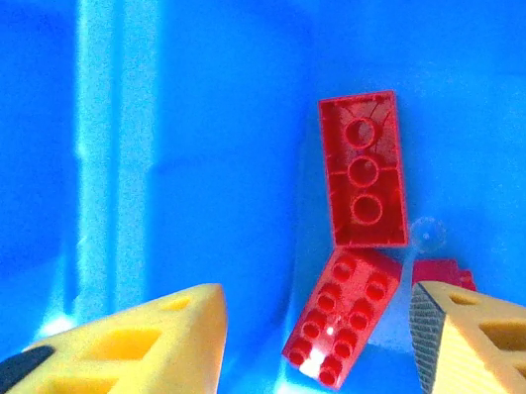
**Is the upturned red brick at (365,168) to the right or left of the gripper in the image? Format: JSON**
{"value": "right"}

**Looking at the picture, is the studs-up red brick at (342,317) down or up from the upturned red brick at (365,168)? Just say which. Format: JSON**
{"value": "down"}

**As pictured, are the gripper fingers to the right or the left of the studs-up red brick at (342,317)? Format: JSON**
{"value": "left"}

